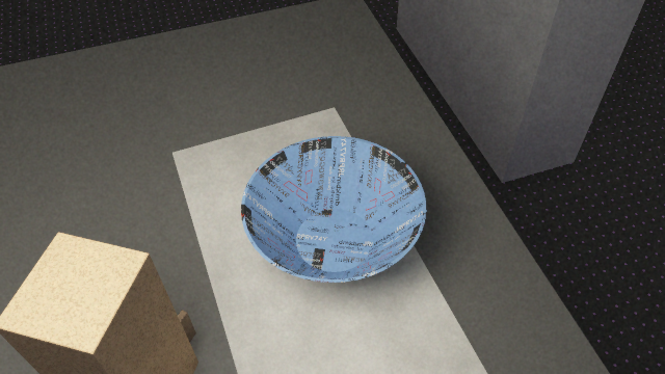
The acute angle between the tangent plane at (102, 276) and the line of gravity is 90°.
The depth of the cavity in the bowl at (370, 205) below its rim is 87 mm.
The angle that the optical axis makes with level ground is 50°.
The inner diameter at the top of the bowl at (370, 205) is 240 mm.
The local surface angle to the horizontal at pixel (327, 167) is 54°.
